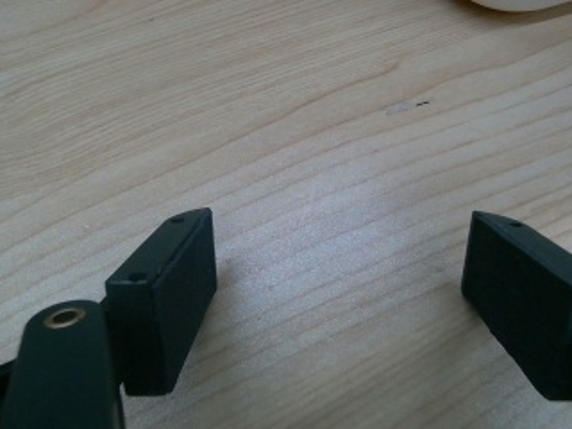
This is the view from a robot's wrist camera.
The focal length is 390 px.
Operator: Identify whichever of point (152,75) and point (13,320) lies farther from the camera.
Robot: point (152,75)
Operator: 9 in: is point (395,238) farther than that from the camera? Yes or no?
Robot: no
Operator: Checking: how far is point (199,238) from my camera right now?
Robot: around 3.4 in
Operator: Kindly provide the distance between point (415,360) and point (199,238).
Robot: around 2.4 in
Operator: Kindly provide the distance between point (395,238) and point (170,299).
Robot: around 2.7 in
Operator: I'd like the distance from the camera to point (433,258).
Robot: around 4.3 in
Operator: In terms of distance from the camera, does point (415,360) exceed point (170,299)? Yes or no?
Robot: yes
